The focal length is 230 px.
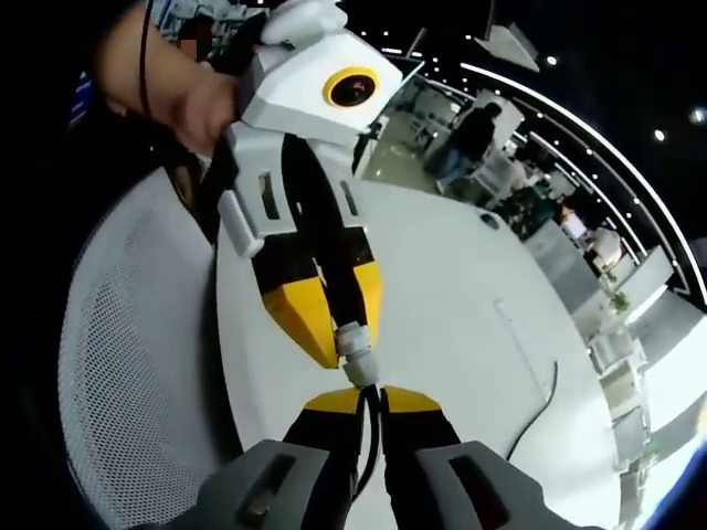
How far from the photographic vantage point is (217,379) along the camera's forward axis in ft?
0.705

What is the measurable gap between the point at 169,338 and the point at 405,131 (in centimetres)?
502.3

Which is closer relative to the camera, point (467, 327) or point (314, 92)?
point (314, 92)

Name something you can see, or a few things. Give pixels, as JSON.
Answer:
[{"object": "thin black cable", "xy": [375, 433]}]

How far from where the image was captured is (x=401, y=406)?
0.081m

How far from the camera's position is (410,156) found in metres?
3.577

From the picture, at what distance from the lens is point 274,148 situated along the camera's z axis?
99 mm

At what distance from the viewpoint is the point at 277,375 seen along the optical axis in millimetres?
245

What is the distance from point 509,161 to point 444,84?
338.4cm

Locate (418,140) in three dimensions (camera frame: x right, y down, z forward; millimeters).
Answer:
(1039, -2578, 3894)

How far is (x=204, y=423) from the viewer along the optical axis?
171 millimetres

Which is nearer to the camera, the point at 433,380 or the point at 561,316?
the point at 433,380

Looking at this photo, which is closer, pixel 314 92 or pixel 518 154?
pixel 314 92

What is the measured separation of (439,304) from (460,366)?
0.128 m

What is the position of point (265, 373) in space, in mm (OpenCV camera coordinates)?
(-116, 117, 240)

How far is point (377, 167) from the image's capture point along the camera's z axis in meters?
2.698

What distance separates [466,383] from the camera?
1.105ft

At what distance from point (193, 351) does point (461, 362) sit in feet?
1.330
